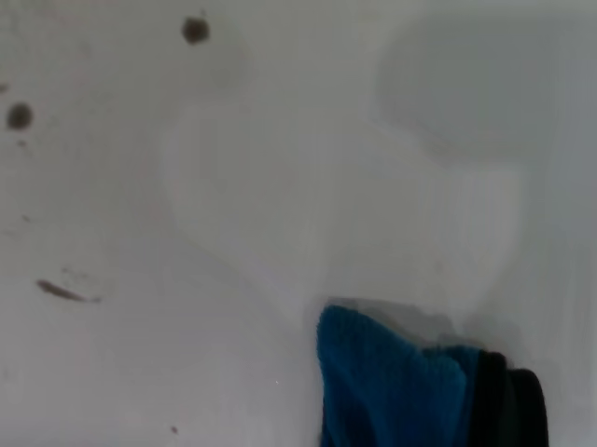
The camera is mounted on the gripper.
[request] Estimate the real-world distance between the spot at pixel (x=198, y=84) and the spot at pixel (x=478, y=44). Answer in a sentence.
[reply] The straight-line distance between the spot at pixel (x=198, y=84) and the spot at pixel (x=478, y=44) is 4.3 in.
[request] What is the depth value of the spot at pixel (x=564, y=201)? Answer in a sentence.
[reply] Along the camera's viewing axis, the spot at pixel (x=564, y=201) is 8.5 in out.
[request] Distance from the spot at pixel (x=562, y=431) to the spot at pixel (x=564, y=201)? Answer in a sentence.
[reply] The direct distance between the spot at pixel (x=564, y=201) and the spot at pixel (x=562, y=431) works out to 3.4 in.
